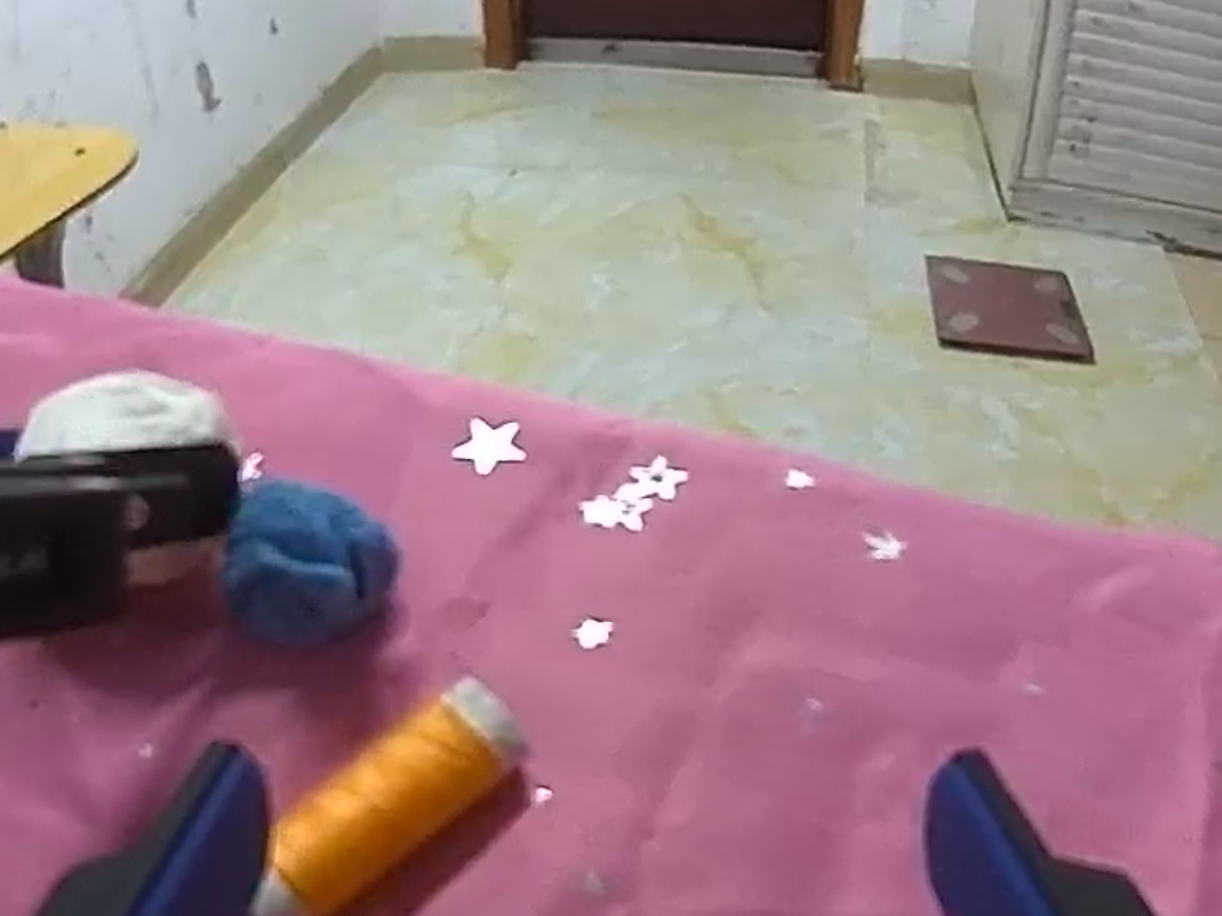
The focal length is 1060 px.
[request] Determine the physical width of the blue yarn ball. Measure in centimeters. Return JSON.
[reply] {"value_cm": 3.3}
[request] what's the real distance the blue yarn ball near (305, 559) to the spool near (420, 775)
Measure in centimeters. Return JSON.
[reply] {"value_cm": 4.8}
[request] Estimate how far from the lens the spool near (420, 775) is. Measure in centimeters. Return JSON.
[reply] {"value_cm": 17.1}
